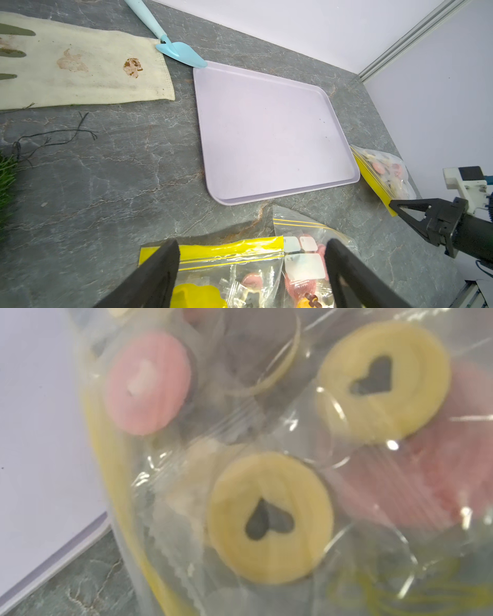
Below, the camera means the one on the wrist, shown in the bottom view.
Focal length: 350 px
From where the picture was taken, the surface at (x=79, y=605) is about 0.153 m away.
In this image, the surface at (x=41, y=491) is behind the surface at (x=324, y=337) by roughly 0.028 m.
Checking the surface at (x=416, y=377) against the surface at (x=171, y=310), the one with less depth is the surface at (x=416, y=377).
The surface at (x=84, y=566) is at a depth of 0.155 m.
Measured in 3D, the distance from the surface at (x=409, y=357) to the surface at (x=416, y=377) is 0.006 m.
Between the surface at (x=79, y=605) and the surface at (x=84, y=566), the distance is 0.017 m.
The distance between the lens and the surface at (x=409, y=357) is 0.123 m.
